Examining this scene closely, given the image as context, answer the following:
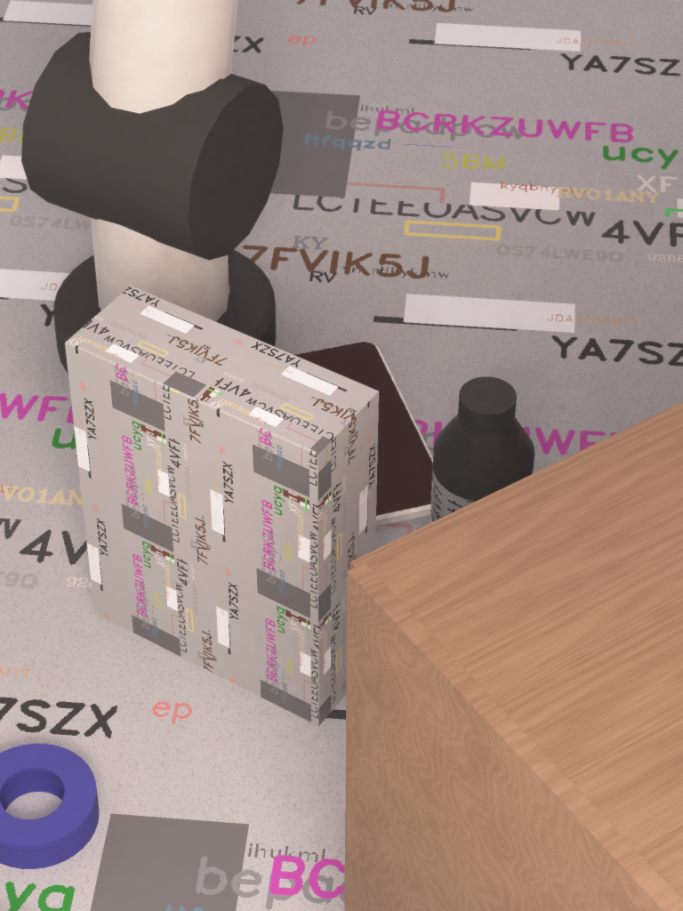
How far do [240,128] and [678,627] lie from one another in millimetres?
553

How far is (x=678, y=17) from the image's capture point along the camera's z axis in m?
1.626

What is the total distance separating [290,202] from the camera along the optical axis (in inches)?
57.21

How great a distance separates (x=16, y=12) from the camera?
1628mm

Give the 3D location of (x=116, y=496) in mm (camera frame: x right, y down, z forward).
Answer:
(-115, 21, 1098)

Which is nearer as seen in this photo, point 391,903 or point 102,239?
point 391,903

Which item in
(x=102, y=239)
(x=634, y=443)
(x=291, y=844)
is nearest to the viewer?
(x=634, y=443)

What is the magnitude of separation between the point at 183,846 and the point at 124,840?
3.0cm

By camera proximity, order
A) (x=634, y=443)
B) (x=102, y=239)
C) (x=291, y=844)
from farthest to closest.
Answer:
(x=102, y=239)
(x=291, y=844)
(x=634, y=443)

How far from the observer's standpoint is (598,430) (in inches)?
50.71

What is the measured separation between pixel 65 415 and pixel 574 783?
662 millimetres

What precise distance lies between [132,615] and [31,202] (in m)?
0.404

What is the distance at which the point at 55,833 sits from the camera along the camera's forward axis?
1046 millimetres

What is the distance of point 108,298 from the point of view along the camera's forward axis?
1290mm

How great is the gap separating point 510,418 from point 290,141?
454 millimetres

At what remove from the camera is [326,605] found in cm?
106.5

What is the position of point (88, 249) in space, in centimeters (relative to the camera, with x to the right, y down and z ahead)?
(-16.7, -13.5, 141.4)

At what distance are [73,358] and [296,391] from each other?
115mm

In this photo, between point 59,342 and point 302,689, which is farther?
point 59,342

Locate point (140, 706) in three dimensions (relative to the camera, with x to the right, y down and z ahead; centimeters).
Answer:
(-10.5, 13.2, 113.0)

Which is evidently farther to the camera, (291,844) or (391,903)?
(291,844)

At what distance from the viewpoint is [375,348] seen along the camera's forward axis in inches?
52.35

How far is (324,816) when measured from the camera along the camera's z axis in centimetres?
107.8
